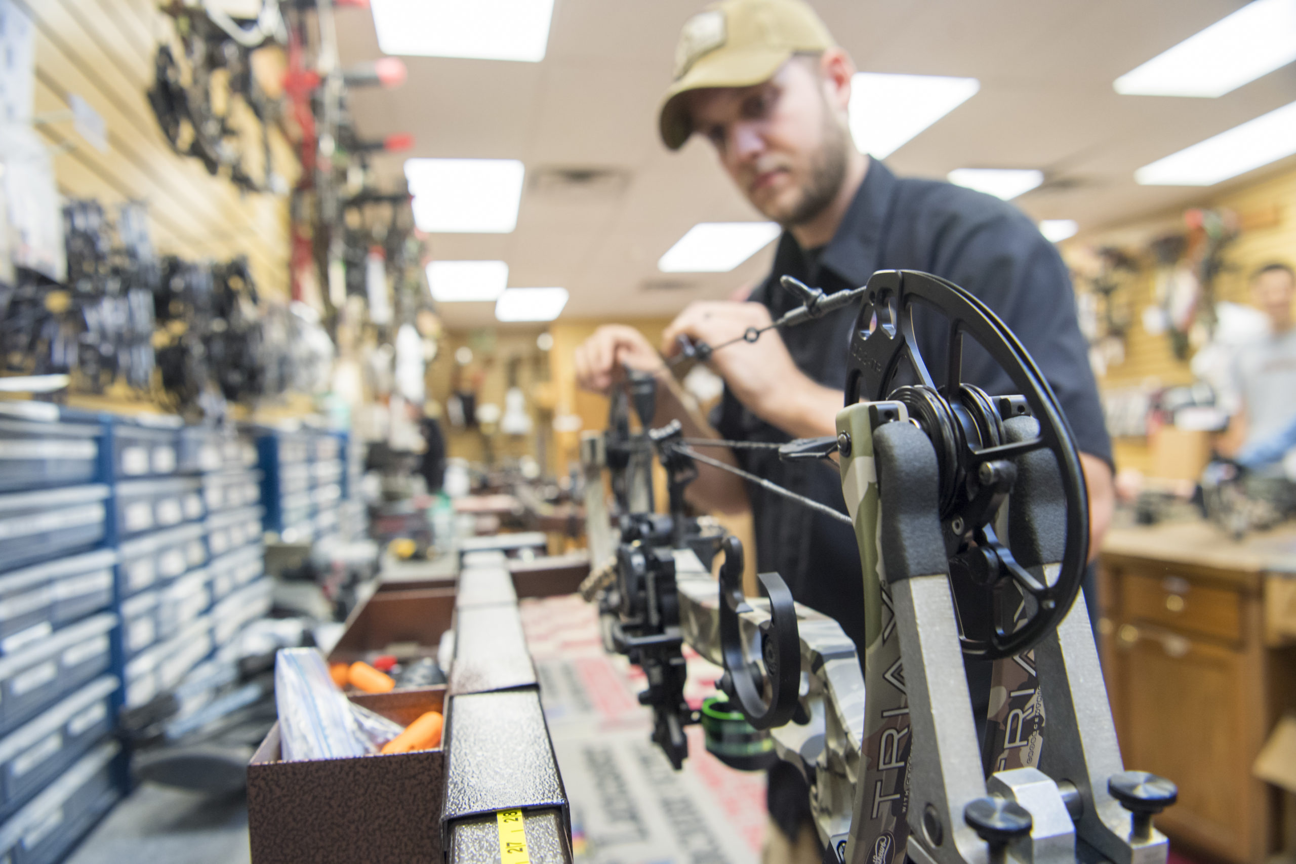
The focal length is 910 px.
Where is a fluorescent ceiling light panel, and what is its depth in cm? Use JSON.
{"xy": [901, 107], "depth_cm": 420.2}
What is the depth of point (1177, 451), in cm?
525.3
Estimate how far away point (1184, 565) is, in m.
2.34
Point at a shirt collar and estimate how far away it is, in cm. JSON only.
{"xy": [852, 231], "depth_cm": 98.5}
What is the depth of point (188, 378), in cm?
178.0
